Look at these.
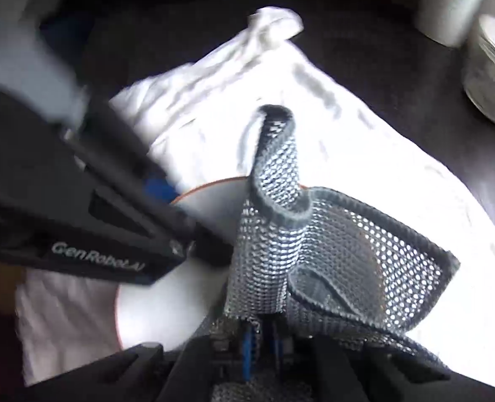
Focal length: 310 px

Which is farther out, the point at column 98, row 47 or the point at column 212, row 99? The point at column 98, row 47.
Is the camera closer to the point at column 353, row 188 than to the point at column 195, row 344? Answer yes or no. No.
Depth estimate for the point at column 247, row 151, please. 23 centimetres.
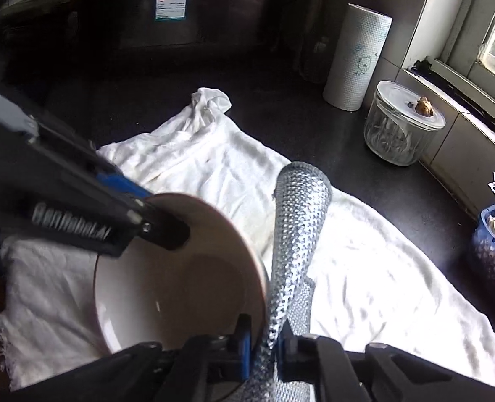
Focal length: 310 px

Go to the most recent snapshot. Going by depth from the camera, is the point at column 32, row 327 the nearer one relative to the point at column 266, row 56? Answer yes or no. Yes.
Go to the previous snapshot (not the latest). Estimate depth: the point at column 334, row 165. 22 centimetres.
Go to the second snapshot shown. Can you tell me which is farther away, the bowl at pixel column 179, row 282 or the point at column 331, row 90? The point at column 331, row 90.
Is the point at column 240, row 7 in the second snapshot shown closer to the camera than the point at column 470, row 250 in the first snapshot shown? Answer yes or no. No.
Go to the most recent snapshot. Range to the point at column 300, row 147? 38 centimetres.
